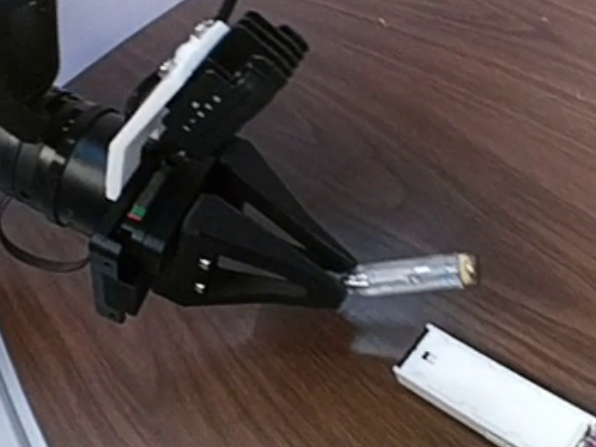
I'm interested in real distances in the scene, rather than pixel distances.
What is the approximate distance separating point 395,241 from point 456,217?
0.129 feet

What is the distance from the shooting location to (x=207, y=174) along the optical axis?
9.40 inches

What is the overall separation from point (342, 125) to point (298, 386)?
199 millimetres

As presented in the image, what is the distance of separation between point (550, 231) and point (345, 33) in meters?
0.276

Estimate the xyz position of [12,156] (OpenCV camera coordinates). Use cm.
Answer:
(-12.9, -2.9, 23.9)

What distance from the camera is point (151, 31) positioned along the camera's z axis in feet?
2.061

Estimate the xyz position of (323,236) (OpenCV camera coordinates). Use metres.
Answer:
(0.011, 0.006, 0.256)

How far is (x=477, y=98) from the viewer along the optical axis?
0.392 metres

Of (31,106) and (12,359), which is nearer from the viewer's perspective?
(31,106)

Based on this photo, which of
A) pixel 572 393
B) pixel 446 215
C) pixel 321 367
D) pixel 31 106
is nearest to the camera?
pixel 31 106

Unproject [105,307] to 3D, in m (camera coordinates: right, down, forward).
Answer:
(-0.085, 0.036, 0.243)

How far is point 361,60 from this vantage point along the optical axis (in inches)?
18.15

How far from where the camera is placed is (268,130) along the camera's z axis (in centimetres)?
44.0

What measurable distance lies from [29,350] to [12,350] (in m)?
0.019

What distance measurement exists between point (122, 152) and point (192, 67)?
0.050 m

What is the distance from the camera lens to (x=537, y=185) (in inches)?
12.92

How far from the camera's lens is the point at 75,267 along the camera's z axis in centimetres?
41.7

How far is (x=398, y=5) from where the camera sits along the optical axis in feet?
1.645

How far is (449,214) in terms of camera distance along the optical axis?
0.336 meters

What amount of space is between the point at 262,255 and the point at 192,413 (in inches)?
4.98

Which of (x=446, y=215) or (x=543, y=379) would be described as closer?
(x=543, y=379)

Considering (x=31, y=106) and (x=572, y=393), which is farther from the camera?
(x=572, y=393)

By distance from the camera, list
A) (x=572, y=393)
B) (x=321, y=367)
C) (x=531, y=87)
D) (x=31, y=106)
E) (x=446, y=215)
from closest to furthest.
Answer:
(x=31, y=106)
(x=572, y=393)
(x=321, y=367)
(x=446, y=215)
(x=531, y=87)
